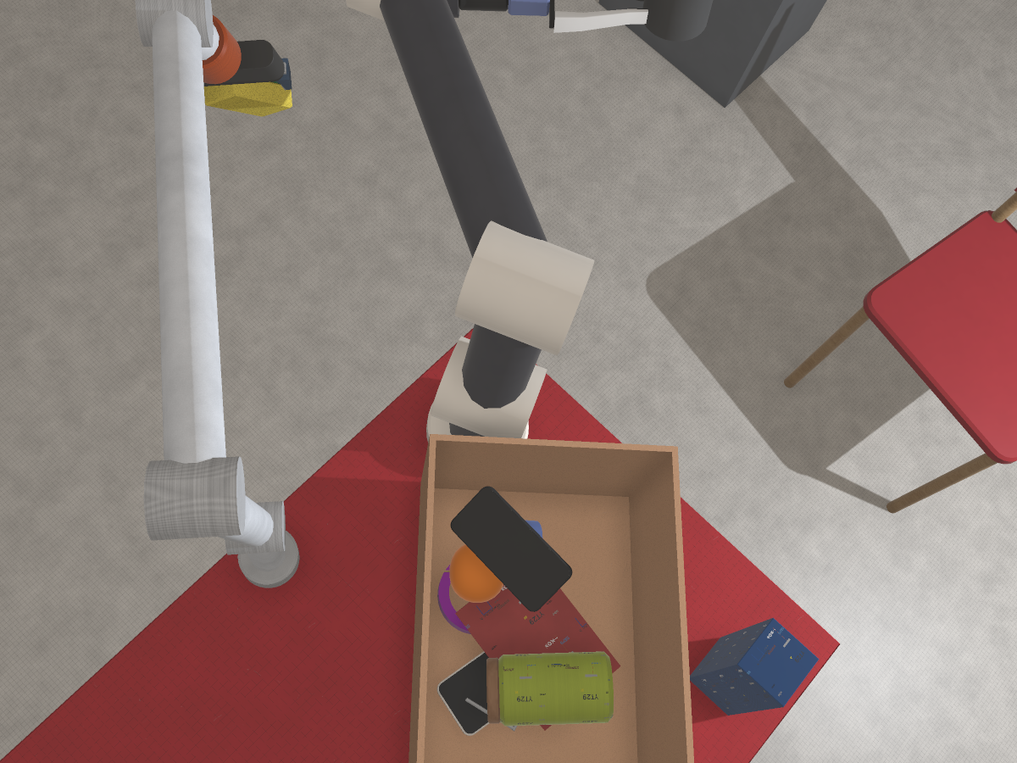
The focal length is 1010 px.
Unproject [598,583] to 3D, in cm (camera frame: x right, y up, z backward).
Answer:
(12.3, -27.4, -137.2)

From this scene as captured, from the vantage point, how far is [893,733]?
2216 millimetres

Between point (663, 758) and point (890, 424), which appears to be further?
point (890, 424)

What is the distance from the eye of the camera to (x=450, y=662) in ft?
4.296

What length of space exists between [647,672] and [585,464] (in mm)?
274

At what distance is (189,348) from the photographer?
77.1 cm

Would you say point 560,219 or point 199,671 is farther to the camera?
point 560,219

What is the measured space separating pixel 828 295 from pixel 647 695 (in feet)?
5.241

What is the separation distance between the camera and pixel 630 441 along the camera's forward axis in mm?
2380

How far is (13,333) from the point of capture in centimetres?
227.8

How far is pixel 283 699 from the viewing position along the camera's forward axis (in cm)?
127.0

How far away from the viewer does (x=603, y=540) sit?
139.4 cm

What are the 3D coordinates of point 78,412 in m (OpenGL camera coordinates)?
(-0.951, -0.068, -2.234)

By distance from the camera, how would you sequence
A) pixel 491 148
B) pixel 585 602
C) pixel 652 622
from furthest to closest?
pixel 585 602 > pixel 652 622 > pixel 491 148

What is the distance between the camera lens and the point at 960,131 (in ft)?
9.325

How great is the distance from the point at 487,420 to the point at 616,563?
0.304 metres

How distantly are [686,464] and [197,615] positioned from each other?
1362 millimetres
